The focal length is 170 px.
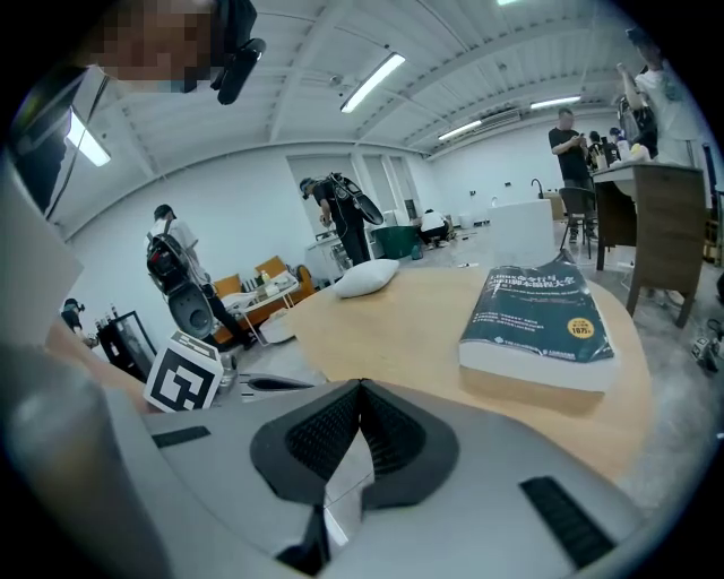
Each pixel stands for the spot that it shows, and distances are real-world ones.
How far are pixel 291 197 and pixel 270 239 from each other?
0.809 m

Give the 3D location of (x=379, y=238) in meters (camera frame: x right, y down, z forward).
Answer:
(0.377, -1.140, 3.271)

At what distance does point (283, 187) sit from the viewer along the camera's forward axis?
2412 mm

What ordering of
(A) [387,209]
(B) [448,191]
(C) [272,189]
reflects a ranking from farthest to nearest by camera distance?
(B) [448,191] > (A) [387,209] > (C) [272,189]

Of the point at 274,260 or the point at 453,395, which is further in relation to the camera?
the point at 274,260

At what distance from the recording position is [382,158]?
3.651 m

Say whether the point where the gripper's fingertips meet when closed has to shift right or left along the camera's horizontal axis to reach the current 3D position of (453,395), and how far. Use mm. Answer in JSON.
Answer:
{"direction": "right", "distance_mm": 113}

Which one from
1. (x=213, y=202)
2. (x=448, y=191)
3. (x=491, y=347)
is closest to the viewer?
(x=491, y=347)

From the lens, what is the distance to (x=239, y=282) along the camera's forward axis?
2.098m

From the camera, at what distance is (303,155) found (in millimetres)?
2562

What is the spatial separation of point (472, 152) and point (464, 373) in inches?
244.22

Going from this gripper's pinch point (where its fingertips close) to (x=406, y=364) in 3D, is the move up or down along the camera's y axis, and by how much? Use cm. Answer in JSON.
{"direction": "down", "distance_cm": 4.9}

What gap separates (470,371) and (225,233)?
9.689 feet

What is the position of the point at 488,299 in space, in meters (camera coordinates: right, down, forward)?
(0.196, 0.005, 0.227)

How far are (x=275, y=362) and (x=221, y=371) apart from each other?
133.0 centimetres

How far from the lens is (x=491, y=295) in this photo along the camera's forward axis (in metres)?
0.230

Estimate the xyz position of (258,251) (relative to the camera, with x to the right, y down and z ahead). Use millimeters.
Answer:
(-1534, -664, 2312)

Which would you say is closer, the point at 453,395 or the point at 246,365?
the point at 453,395

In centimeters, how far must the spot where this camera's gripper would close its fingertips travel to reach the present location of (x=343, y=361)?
19.8

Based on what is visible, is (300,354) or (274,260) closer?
(300,354)

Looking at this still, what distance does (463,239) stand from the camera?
314.2 centimetres

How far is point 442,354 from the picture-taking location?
228mm

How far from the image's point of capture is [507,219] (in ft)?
4.854

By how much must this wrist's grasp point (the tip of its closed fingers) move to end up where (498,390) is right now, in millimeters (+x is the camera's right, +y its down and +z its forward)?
(159, 52, 37)

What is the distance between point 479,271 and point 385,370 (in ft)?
1.332

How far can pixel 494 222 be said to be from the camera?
1604 mm

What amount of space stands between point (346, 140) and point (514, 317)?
4.076 meters
